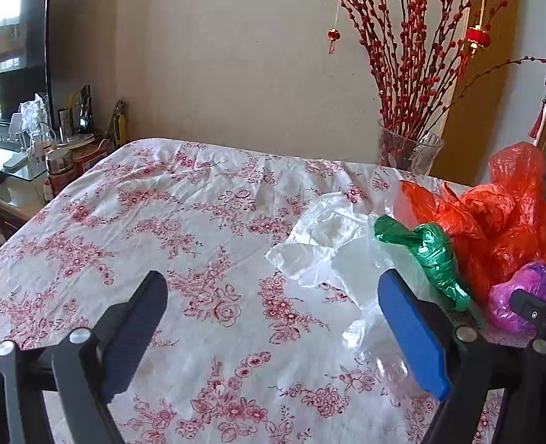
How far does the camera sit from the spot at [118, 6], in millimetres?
657 mm.

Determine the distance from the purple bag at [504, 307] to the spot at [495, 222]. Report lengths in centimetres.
11.0 cm.

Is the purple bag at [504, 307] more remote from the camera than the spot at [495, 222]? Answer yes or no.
No.

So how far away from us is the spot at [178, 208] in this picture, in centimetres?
28.1 cm.

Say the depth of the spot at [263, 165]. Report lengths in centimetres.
35.6 cm.

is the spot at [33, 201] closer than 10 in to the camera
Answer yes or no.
No.

